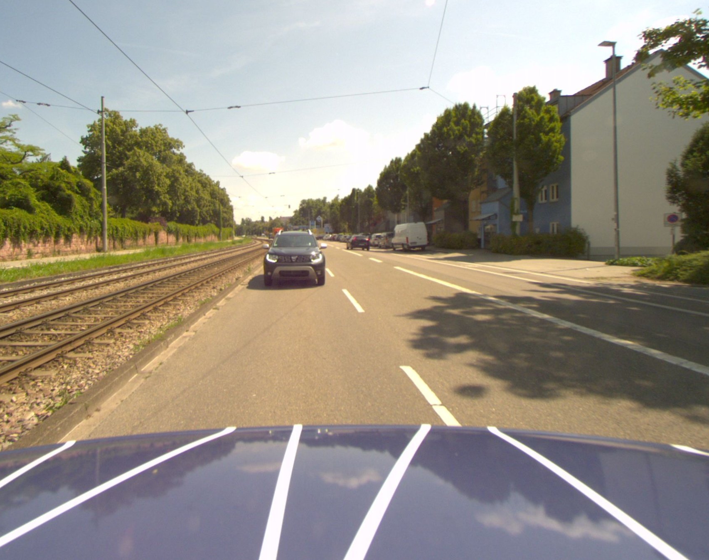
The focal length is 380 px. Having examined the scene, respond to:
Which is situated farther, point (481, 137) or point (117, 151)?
point (117, 151)

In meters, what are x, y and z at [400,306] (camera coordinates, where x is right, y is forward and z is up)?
(0.94, 8.78, -0.55)

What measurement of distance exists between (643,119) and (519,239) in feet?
36.8

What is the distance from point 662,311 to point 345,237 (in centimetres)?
6903

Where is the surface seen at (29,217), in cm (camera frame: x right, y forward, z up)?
(-1738, 1760, 325)

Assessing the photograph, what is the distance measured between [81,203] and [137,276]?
14.4 metres

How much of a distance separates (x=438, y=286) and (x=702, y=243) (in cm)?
1263

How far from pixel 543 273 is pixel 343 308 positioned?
11849 mm

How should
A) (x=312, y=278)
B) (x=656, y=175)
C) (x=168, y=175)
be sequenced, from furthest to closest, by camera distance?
(x=168, y=175) → (x=656, y=175) → (x=312, y=278)

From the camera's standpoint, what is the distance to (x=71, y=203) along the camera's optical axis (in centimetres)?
2111

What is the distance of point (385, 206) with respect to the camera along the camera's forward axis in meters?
57.7

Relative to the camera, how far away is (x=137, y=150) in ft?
122

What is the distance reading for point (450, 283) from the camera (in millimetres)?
12424

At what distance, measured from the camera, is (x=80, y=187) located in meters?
23.0

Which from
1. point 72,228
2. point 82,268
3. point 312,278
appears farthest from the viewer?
point 72,228

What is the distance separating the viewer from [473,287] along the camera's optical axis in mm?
11887

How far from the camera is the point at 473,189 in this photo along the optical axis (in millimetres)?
35096

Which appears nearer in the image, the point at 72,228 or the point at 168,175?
the point at 72,228

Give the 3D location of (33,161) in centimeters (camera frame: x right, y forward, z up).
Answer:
(-3334, 3355, 1203)

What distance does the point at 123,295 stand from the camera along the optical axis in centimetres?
910

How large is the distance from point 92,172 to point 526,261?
160 feet

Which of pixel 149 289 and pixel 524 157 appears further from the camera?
pixel 524 157

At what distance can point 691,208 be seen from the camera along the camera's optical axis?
17638 millimetres
